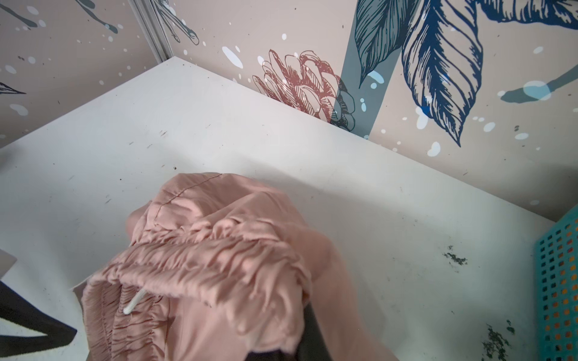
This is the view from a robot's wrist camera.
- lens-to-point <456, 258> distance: 280 millimetres.
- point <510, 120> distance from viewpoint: 284 millimetres.
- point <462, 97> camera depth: 298 millimetres.
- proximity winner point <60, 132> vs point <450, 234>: Point <450, 234>.
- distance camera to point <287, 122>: 436 millimetres.
